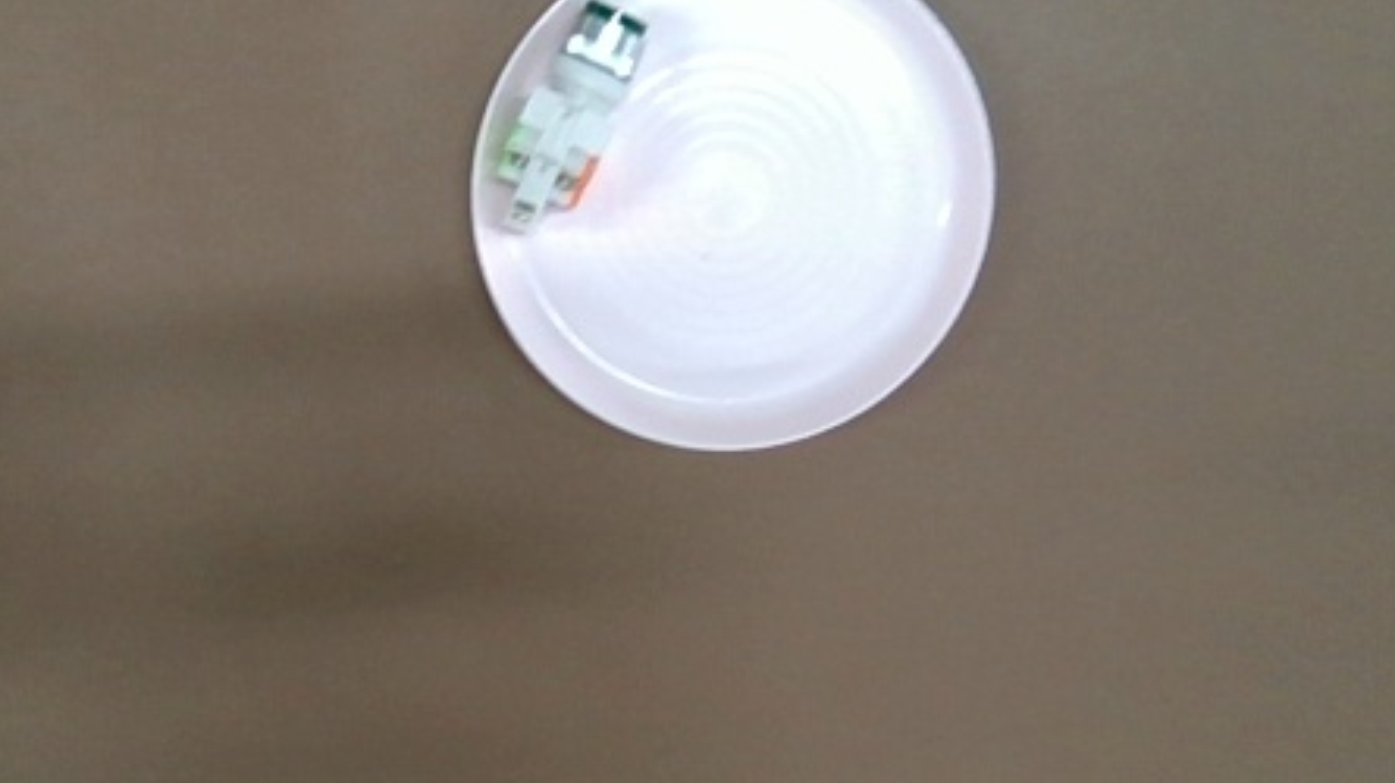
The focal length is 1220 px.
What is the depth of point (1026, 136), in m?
0.436
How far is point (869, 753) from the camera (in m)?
0.491
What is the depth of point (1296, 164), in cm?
43.0
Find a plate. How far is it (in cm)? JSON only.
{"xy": [763, 264], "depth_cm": 45.1}
